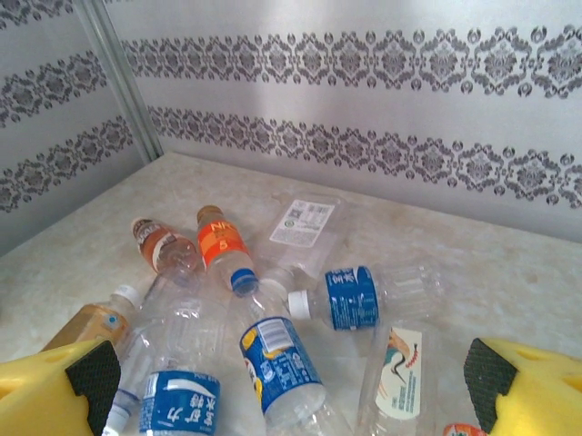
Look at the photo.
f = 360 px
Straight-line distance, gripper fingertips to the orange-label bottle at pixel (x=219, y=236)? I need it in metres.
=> 0.369 m
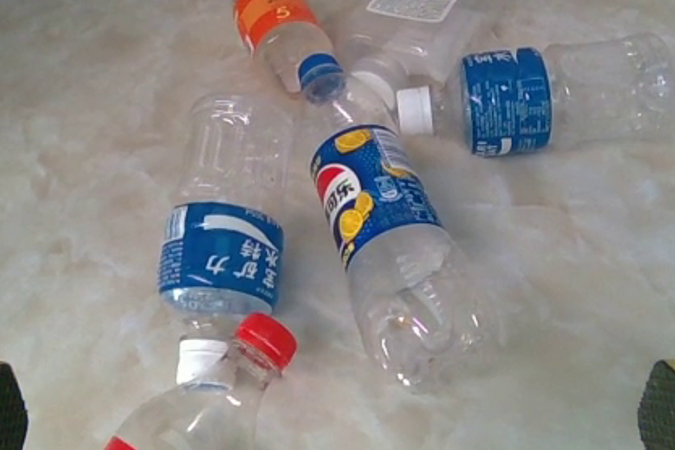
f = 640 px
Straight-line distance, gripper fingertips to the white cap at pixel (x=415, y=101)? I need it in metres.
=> 0.311 m
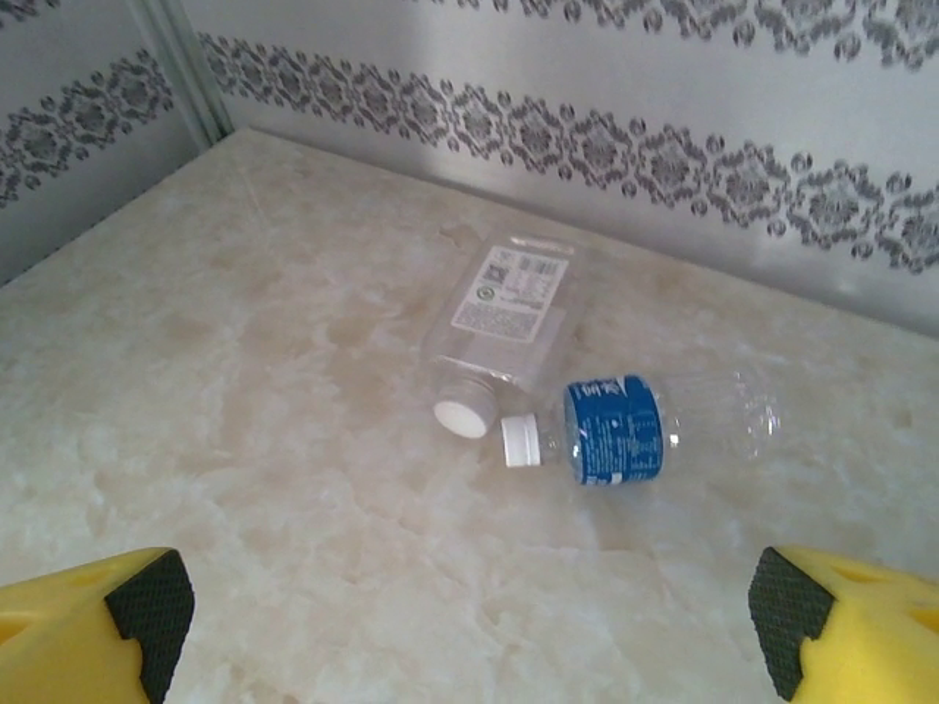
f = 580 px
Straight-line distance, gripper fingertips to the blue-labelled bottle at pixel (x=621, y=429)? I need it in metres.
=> 0.244 m
